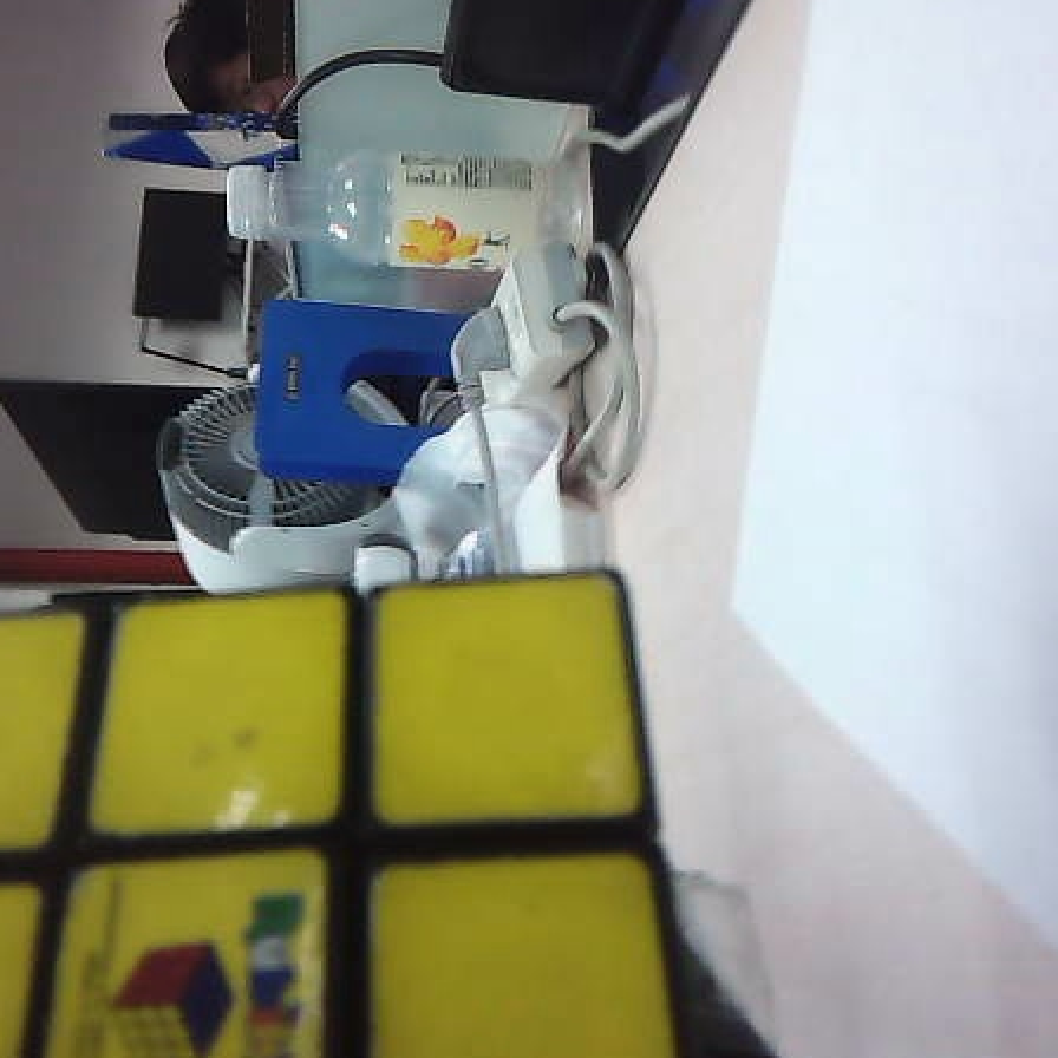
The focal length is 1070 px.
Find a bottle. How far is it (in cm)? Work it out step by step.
Position in the image: (405, 211)
Opposite edges: (399, 266), (406, 153)
Size in the image = √((406 − 399)² + (266 − 153)²) = 113 px
Real size ≈ 6.2 cm
Depth = focal length × real size ÷ size in the image = 1070 × 6.2 ÷ 113 = 58.7 cm
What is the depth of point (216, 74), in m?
1.787
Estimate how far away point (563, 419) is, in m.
0.577
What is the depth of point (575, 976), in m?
0.061
